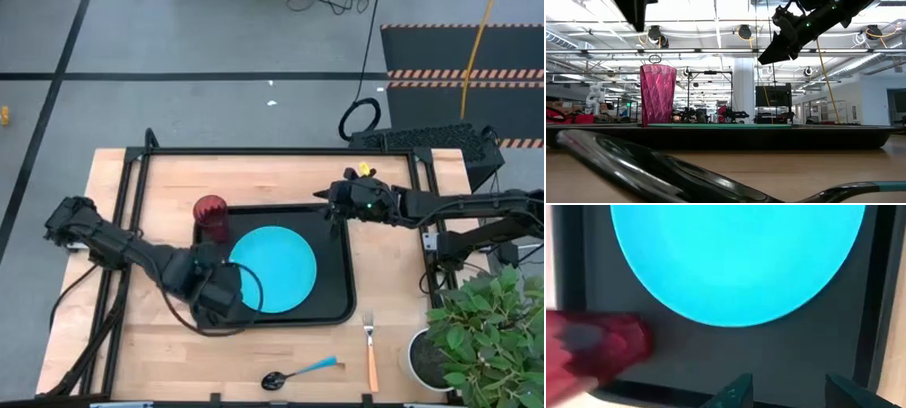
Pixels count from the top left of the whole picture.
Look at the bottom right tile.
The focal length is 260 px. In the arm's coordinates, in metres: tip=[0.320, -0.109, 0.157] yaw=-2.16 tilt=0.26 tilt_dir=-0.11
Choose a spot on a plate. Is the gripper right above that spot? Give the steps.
Plate: pixel (738, 252)
Where the gripper would land: (793, 342)
Error right in the picture ≈ -0.055 m
Error up in the picture ≈ 0.090 m
Picture right, in the arm's axes = (cos(yaw), sin(yaw)) = (cos(-2.16), sin(-2.16)) = (-0.556, -0.831)
Picture up, in the arm's axes = (-sin(yaw), cos(yaw)) = (0.831, -0.556)
Move = error right · picture right + error up · picture up = -0.055 · (-0.556, -0.831) + 0.090 · (0.831, -0.556) = (0.105, -0.004) m
Goal = tip + move = (0.320, -0.109) + (0.105, -0.004) = (0.425, -0.113) m
Distance to move = √(0.105² + (-0.004)²) = 0.105 m
Lined up (within 0.02 m)? 0.105 ≥ 0.02, so no
